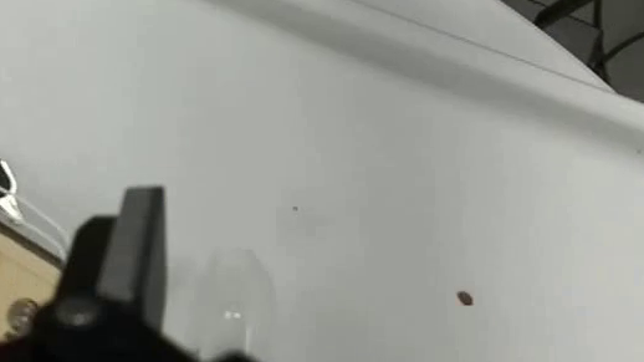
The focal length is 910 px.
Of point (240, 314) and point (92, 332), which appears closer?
point (92, 332)

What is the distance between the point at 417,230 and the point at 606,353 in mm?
105

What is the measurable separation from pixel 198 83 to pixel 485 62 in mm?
133

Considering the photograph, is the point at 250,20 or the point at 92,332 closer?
the point at 92,332

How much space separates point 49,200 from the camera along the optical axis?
16.36 inches

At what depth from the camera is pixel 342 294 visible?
1.415 ft

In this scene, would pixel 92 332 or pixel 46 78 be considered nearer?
pixel 92 332

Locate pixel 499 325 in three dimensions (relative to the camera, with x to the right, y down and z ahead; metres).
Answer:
(0.081, 0.066, 0.440)

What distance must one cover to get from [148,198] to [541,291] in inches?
12.91

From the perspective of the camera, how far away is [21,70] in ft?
1.365

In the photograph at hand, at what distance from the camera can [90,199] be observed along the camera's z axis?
0.418 meters

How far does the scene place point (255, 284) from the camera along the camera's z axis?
0.426 meters

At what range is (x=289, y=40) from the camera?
1.416 feet

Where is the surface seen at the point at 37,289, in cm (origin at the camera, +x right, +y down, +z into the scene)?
(-12.1, 4.6, 38.4)

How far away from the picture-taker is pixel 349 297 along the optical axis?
1.416 ft

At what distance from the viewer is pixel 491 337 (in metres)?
0.440

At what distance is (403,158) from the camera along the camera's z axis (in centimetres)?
43.7

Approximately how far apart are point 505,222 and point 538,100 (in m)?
0.059

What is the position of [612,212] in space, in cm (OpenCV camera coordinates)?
(13.6, 1.4, 44.8)

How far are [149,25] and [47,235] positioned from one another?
0.109 meters

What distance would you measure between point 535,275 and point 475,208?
4.2cm
